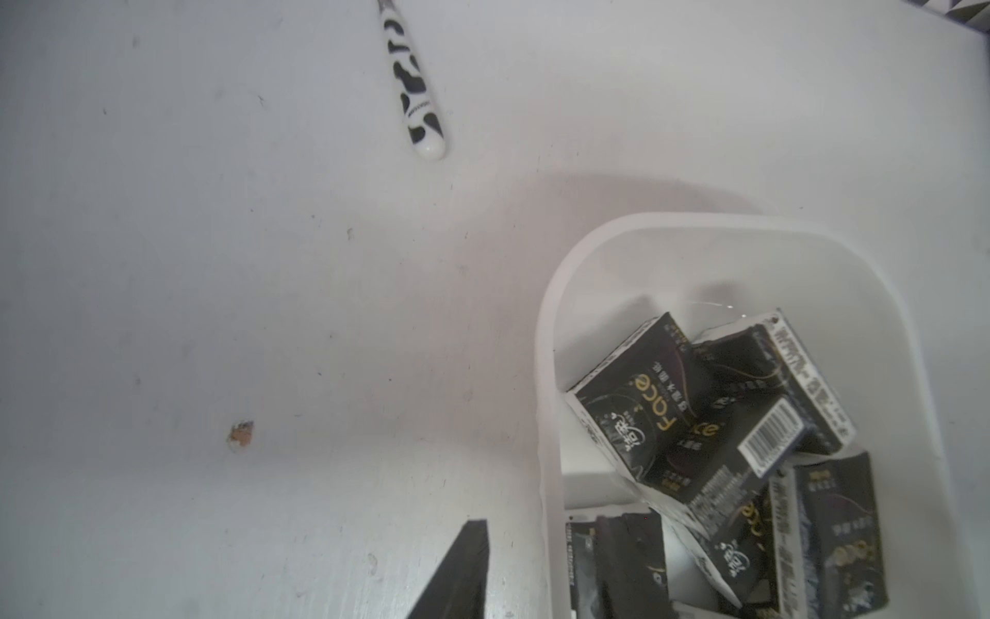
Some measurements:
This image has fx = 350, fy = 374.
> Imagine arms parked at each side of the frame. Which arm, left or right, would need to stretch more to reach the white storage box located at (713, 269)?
Left.
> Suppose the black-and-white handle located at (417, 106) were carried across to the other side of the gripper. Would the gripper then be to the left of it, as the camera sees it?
Yes.
